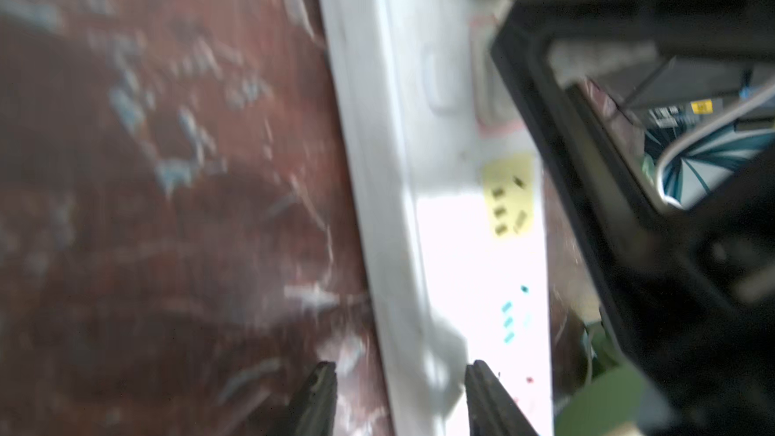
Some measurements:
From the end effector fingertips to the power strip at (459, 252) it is 4.1 cm.
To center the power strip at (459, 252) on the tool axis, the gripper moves 1.9 cm right and 3.2 cm up.
